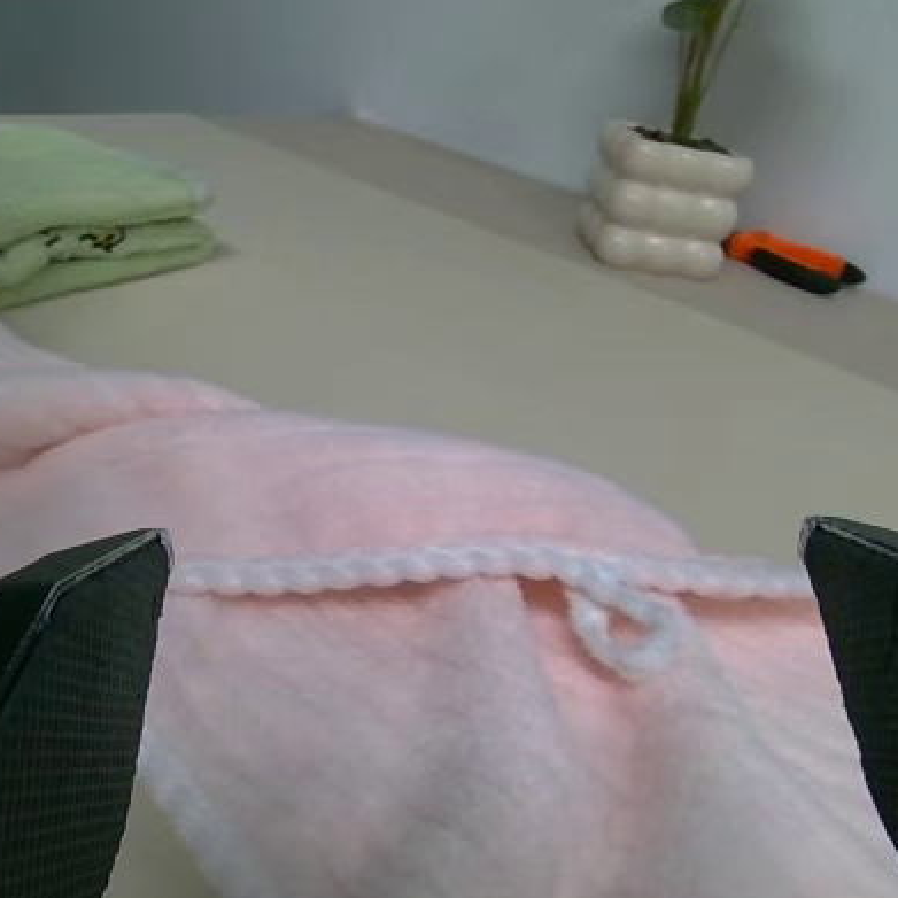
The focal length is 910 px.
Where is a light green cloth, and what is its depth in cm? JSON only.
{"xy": [31, 212], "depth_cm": 37.2}
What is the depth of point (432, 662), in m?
0.226
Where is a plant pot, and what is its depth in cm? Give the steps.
Location: (660, 212)
Endpoints: (592, 186), (733, 228)
Span in pixels = √((733 - 592)² + (228 - 186)²) = 147 px
Real span ≈ 9.7 cm
Distance = focal length · real span / span in pixels = 910 · 9.7 / 147 = 60.0 cm
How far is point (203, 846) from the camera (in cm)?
17.6
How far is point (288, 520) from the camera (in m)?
0.244
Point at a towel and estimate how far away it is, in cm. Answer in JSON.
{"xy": [506, 761], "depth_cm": 19.8}
